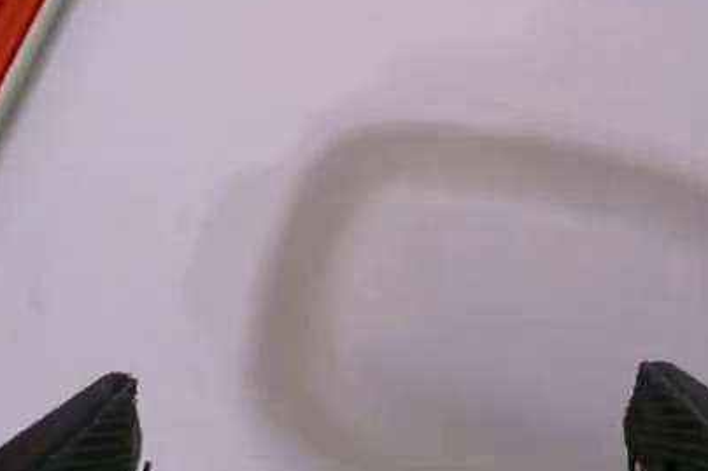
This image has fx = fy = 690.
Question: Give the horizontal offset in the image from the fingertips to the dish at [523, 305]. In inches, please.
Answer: About 2.1 in right.

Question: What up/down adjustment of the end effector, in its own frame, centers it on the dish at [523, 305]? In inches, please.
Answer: Go 3.9 in down.

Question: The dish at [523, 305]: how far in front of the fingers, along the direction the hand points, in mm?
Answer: 149 mm or so.

